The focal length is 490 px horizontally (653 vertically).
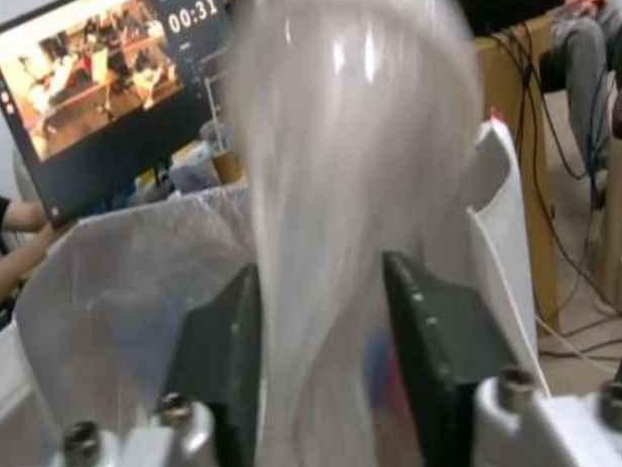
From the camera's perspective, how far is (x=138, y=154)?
48.62 inches

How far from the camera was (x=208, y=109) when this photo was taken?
1.319 m

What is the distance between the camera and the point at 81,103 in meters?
1.157

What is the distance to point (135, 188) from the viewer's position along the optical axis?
52.15 inches

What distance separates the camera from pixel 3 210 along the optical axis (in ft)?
5.383

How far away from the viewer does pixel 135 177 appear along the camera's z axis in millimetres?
1237

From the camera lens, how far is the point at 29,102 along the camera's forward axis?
3.599 ft

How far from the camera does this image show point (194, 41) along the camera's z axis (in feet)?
4.254

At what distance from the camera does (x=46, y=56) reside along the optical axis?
1118mm
